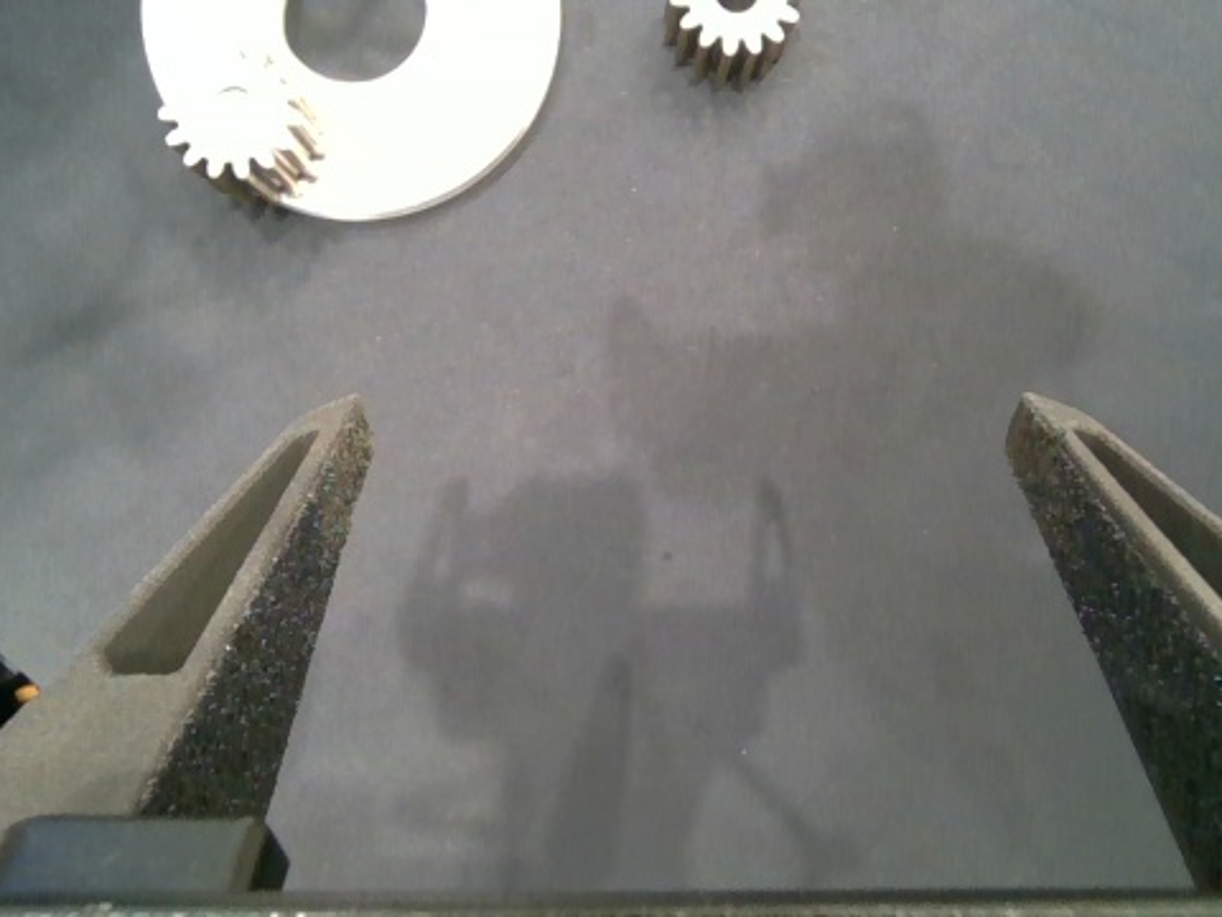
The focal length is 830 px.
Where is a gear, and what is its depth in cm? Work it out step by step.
Location: (729, 39)
Opposite edges: (668, 44), (782, 44)
Span in pixels = 782 - 668 = 114 px
Actual span ≈ 3.7 cm
Distance from the camera = focal length · actual span / span in pixels = 830 · 3.7 / 114 = 26.9 cm
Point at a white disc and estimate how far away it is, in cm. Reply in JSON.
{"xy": [428, 126], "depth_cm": 27.3}
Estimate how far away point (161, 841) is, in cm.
6.2
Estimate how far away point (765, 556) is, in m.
0.281
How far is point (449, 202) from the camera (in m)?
0.281
